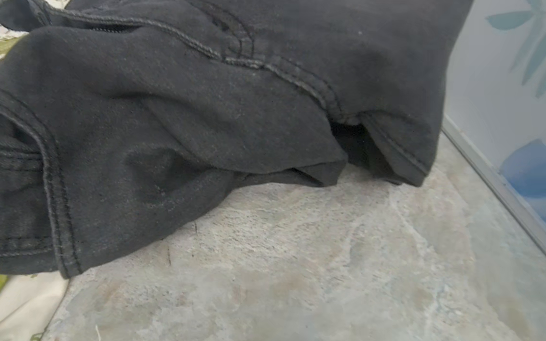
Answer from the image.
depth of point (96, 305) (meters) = 0.17
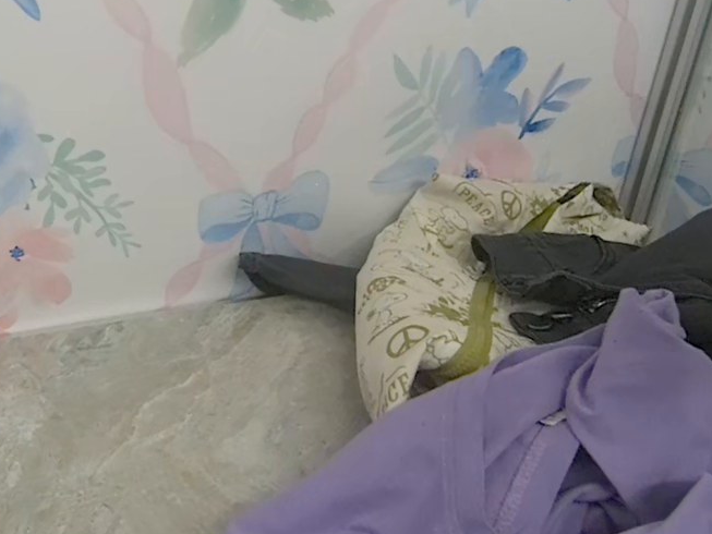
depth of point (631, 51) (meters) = 0.89
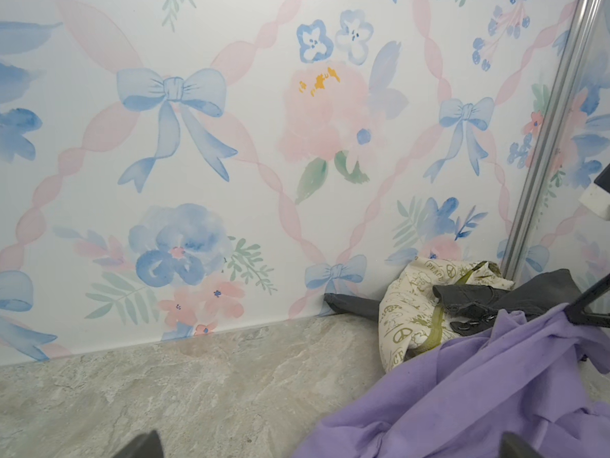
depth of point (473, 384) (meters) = 0.34
